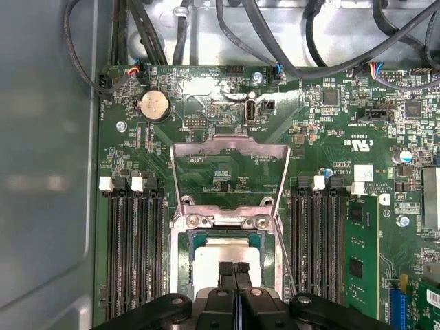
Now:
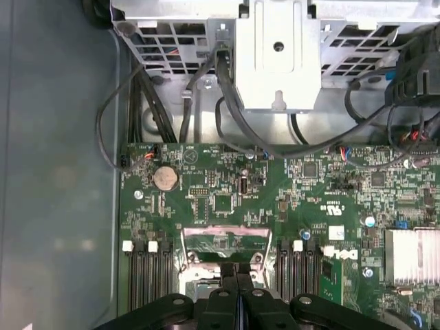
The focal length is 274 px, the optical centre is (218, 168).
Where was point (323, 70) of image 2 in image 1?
out of view
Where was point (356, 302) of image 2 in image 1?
[389, 258]
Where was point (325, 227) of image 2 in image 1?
[350, 166]
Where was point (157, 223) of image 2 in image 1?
[143, 161]
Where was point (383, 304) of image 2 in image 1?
[421, 260]
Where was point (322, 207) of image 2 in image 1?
[345, 142]
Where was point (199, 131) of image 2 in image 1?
[196, 56]
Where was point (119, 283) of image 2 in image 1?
[97, 235]
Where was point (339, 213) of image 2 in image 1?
[367, 149]
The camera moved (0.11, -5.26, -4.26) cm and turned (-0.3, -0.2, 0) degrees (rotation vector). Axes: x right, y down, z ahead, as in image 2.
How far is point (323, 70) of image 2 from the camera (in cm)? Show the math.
In image 1: out of view, so can't triangulate
Estimated depth ≈ 23.0 cm
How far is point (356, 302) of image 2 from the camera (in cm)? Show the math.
In image 1: (389, 258)
Lens distortion: small
Corrected for the turn = (389, 258) rotated by (0.3, 0.2, 0) degrees = (390, 257)
Disparity in y = 257 - 302 = -45 px
Pixels from centre = 257 - 168 = 89 px
Depth = (focal length * move down - pixels from centre * move ahead) / disparity = (274 * (-5.26) - 89 * (-4.26)) / (-45) = (-1441.24 - (-379.14)) / (-45) = -1062.1 / (-45) = 23.6 cm
